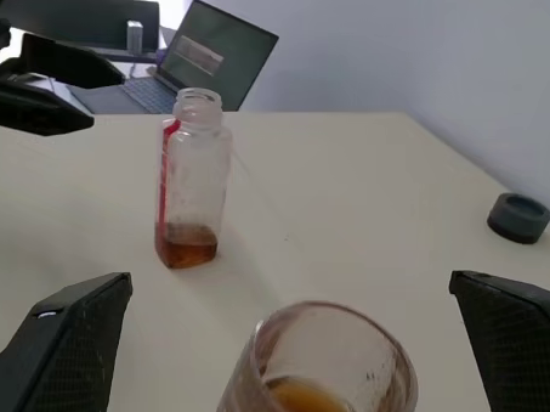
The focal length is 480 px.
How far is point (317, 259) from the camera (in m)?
0.485
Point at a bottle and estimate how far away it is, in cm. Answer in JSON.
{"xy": [194, 165], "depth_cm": 38.3}
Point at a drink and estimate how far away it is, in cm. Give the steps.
Position in the image: (183, 244)
Edge pixels: (156, 246), (216, 246)
Apparent size = 216 - 156 = 60 px
Physical size ≈ 5.5 cm
Distance = focal length · physical size / apparent size = 480 · 5.5 / 60 = 44.0 cm
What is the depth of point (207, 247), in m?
0.441
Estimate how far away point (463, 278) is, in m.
0.101
